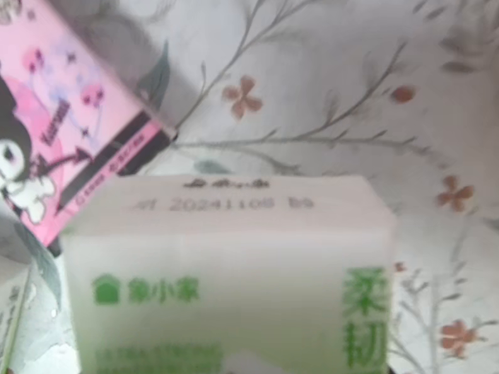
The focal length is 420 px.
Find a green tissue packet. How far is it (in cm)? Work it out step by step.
Pixel: (226, 320)
Edge pixels: (76, 347), (387, 347)
Span in the image = 387 - 76 = 311 px
Physical span ≈ 4.8 cm
Depth = focal length × physical span / span in the image = 420 × 4.8 / 311 = 6.5 cm
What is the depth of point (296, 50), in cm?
15.6
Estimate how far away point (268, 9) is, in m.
0.155
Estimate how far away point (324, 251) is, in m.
0.062
